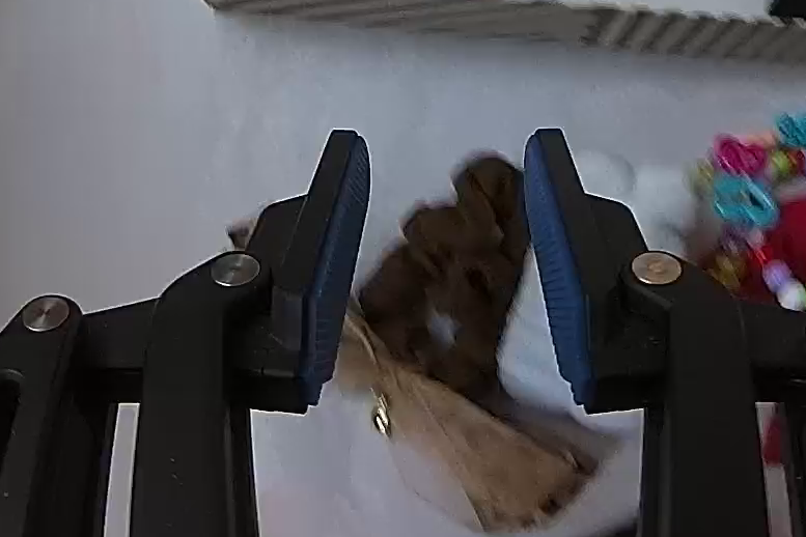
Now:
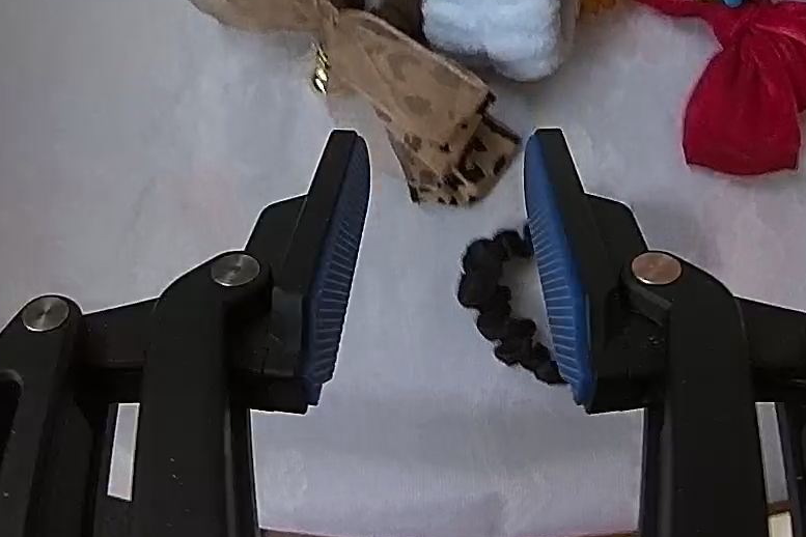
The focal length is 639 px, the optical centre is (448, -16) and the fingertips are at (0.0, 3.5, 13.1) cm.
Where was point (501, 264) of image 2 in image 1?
out of view
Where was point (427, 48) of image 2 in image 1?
[507, 417]
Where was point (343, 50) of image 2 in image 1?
[409, 411]
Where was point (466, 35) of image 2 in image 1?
[549, 396]
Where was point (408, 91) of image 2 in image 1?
[484, 462]
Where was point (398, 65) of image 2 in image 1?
[474, 436]
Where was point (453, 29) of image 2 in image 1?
[536, 393]
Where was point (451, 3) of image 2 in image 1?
[533, 367]
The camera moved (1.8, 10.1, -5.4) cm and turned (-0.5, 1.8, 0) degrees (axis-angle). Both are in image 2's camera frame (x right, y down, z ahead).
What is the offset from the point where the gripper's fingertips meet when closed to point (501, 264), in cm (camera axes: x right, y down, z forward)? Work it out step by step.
In image 1: out of view, so can't triangulate
Estimated depth: about 19.0 cm
Right of the camera: about 1.7 cm
Down from the camera: about 9.0 cm
From the fingertips = (right, down, depth) - fingertips = (1.7, 9.0, 19.0) - (0.0, 3.5, 13.1) = (1.7, 5.5, 5.9) cm
Is that point where the fingertips would close? no
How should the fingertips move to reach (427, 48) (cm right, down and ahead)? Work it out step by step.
In image 1: (507, 417)
Lens distortion: too large to triangulate
Estimated depth: about 22.2 cm
Right of the camera = (x - centre x) * depth / focal length = (427 - 448) * 22.2 / 639 = -0.7 cm
Down from the camera = (y - centre y) * depth / focal length = (48 - (-16)) * 22.2 / 639 = 2.2 cm
From the fingertips = (right, down, depth) - fingertips = (-0.7, 2.2, 22.2) - (0.0, 3.5, 13.1) = (-0.7, -1.3, 9.1) cm
Is that point where the fingertips would close? no
